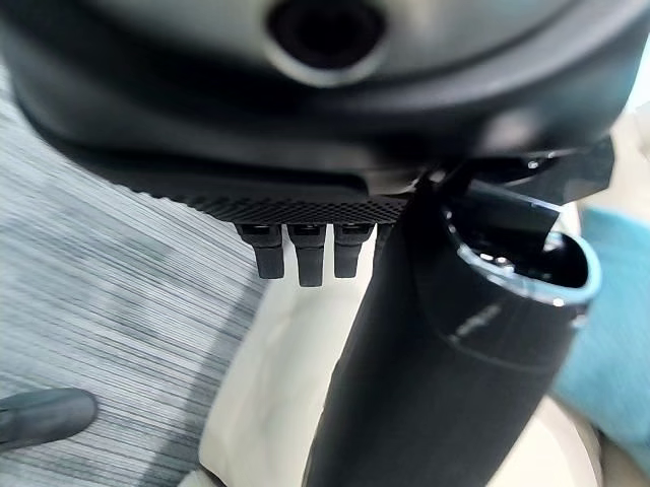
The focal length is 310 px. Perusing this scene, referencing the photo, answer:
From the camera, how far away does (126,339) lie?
0.494 metres

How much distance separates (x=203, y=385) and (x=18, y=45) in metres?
0.545

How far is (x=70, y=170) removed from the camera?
1.704 ft

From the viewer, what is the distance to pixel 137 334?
0.502 metres

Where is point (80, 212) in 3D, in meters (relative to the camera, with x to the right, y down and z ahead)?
(-0.438, -0.073, 0.521)

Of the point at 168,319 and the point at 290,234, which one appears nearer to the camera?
the point at 290,234

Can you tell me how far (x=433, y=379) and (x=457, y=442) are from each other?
0.018 metres

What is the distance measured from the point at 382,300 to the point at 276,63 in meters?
0.051

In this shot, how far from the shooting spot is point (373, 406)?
0.244ft

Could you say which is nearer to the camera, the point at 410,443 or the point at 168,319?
the point at 410,443

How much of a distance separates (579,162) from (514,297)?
0.107 feet

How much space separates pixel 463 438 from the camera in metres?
0.069

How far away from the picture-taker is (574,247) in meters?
0.066

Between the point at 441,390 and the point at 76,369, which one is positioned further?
the point at 76,369

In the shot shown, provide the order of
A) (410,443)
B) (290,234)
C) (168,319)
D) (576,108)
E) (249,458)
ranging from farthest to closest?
1. (168,319)
2. (249,458)
3. (290,234)
4. (410,443)
5. (576,108)

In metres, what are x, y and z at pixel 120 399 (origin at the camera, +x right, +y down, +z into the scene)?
(-0.332, 0.217, 0.465)

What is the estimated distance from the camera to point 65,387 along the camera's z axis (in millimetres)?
451

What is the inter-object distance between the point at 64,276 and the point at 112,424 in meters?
0.245

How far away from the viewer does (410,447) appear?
0.238ft

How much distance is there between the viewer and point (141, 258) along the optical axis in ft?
1.814

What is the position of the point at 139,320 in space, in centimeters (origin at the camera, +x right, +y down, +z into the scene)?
(-33.2, 10.7, 51.1)

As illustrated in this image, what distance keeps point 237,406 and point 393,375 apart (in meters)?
0.470

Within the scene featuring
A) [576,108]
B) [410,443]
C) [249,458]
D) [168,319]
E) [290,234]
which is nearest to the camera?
[576,108]
